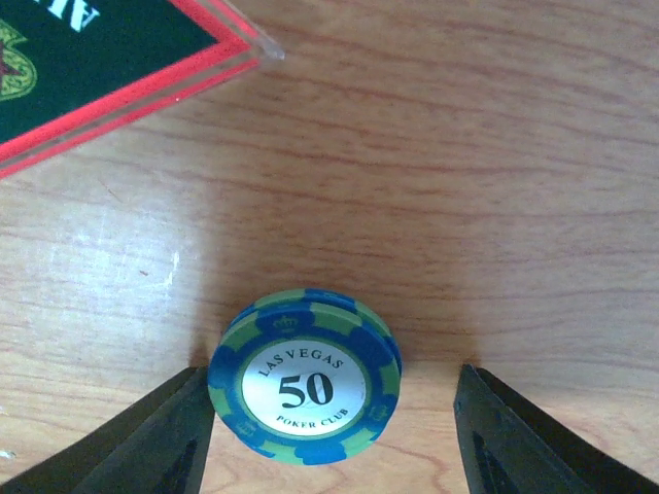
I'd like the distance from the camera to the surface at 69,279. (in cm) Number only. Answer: 8
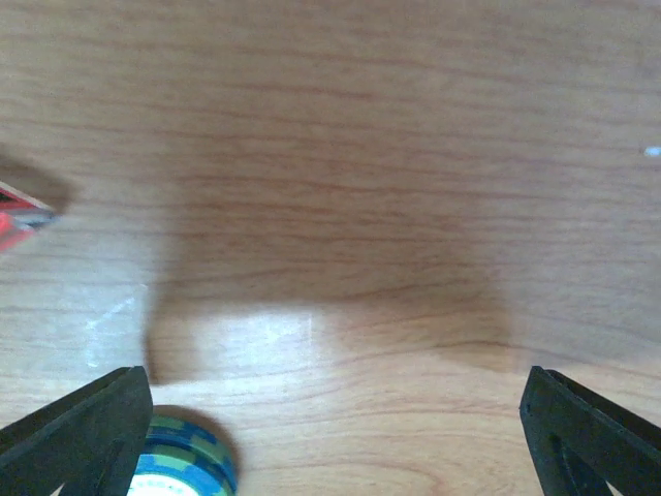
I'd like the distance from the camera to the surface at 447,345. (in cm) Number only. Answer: 10
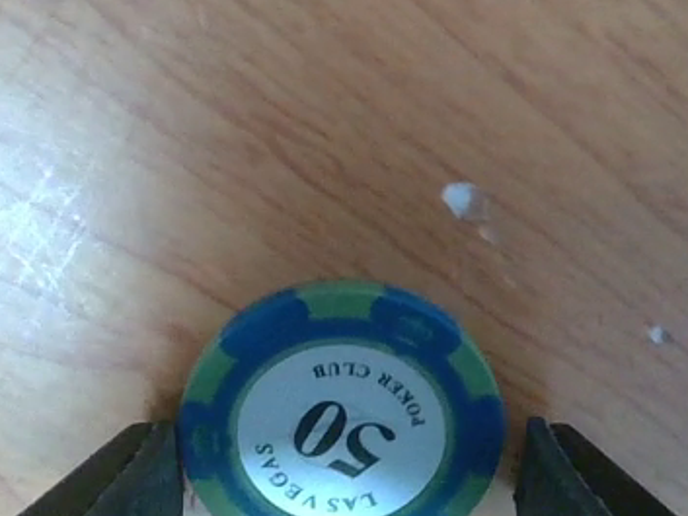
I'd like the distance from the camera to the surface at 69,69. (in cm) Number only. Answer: 8
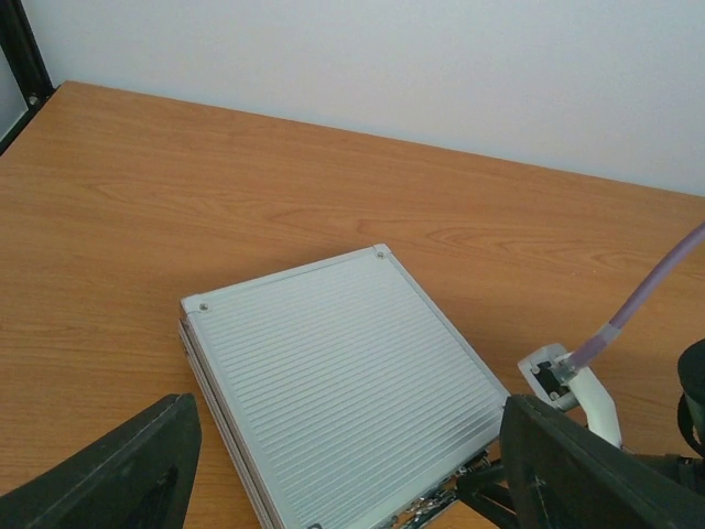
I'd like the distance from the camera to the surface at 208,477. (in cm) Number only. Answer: 33
